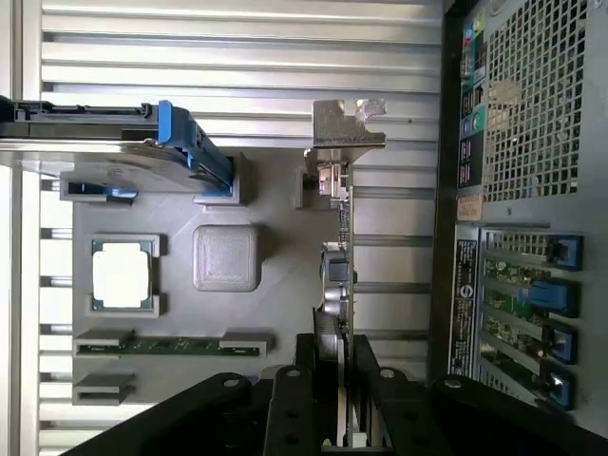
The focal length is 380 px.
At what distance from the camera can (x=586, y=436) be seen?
77 mm

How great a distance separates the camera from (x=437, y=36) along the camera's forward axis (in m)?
0.30

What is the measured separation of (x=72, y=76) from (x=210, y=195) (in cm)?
16.1

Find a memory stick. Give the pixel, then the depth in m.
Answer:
(171,344), 0.291 m

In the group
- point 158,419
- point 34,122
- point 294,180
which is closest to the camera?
point 158,419

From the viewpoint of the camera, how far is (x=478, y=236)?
0.29 meters

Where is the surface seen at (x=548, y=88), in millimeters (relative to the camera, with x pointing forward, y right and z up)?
(185, 123, 72)

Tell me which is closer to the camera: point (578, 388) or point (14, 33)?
point (578, 388)

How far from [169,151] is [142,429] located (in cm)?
11.4

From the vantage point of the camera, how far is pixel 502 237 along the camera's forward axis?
0.818ft

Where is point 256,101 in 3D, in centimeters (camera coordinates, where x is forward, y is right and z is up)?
(30.5, -3.8, 10.7)

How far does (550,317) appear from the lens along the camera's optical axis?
6.98 inches

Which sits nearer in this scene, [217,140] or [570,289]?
[570,289]

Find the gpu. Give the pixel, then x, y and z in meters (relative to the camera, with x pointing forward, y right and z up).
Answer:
(339, 270), at (0.146, 0.014, -0.015)

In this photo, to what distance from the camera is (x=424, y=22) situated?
11.87 inches

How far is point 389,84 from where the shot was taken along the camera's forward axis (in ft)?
1.00

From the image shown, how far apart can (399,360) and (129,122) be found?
26.4cm

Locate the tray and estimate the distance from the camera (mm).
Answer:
(285, 199), 300 mm

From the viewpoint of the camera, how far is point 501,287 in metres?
0.28

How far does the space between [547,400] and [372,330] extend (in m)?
0.14
